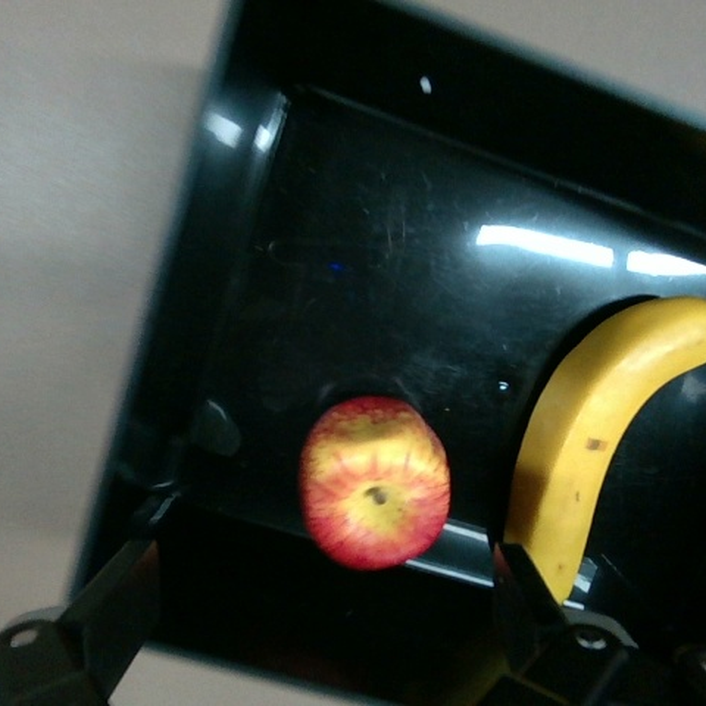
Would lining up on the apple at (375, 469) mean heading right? Yes
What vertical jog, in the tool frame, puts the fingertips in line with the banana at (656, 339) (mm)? 63 millimeters up
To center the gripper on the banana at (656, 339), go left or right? Right
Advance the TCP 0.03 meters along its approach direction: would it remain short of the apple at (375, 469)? Yes
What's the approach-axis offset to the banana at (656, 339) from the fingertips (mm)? 106 millimeters
